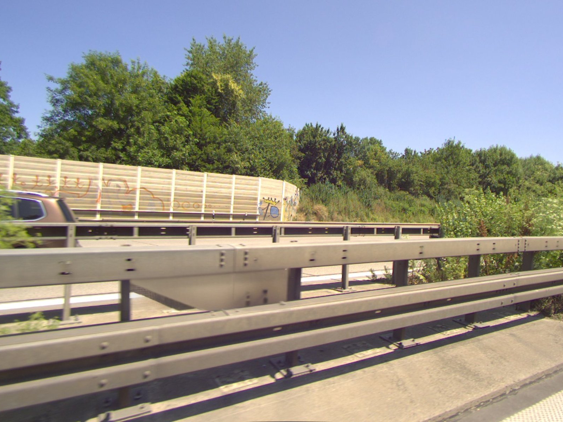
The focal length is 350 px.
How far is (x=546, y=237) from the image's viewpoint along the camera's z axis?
4.89 m

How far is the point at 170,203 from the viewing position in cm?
2203

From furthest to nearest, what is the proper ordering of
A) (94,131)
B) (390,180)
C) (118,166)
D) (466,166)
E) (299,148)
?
(466,166) > (390,180) > (299,148) > (94,131) > (118,166)

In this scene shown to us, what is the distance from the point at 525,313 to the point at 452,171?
4704 centimetres

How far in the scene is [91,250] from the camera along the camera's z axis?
2.05 meters

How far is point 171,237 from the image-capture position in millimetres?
4567

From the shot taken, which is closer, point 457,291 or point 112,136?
point 457,291

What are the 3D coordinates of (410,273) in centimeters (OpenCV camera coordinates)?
(258, 119, 684)

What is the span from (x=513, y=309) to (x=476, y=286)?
6.51 feet

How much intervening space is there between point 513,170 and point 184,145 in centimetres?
5168

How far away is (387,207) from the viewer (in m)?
36.8

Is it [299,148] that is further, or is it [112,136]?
[299,148]

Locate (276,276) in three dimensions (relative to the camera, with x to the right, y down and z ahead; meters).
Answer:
(-0.04, 0.54, 2.96)

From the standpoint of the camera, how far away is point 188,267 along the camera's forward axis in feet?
7.46

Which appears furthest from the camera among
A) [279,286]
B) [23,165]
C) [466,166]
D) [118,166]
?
[466,166]

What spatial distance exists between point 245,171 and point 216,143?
11.7 feet

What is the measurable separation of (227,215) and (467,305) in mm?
20882

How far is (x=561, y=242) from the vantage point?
16.7ft

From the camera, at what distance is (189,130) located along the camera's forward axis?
25401 millimetres

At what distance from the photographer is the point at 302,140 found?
36474 millimetres

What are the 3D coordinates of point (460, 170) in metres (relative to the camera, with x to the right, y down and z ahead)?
(24.51, -5.40, 46.85)

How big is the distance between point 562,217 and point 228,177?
64.5ft
